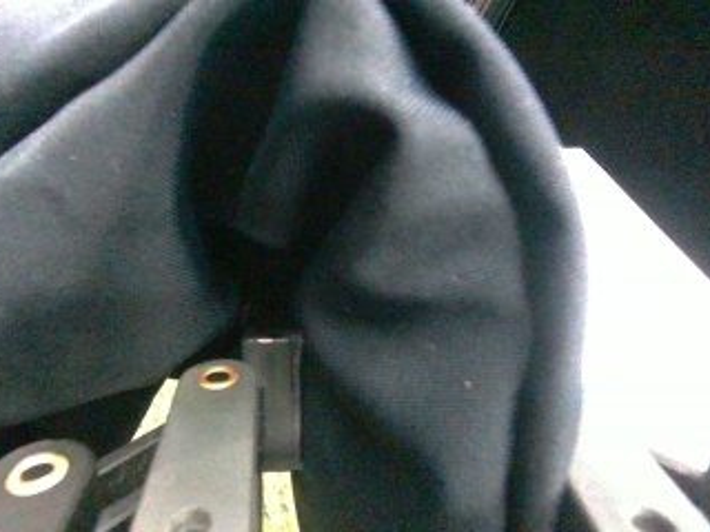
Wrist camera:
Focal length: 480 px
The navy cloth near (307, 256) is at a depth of 80 millimetres.
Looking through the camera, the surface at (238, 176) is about 77 millimetres away.
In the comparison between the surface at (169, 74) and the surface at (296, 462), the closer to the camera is the surface at (169, 74).
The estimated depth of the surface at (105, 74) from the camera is 73 millimetres.
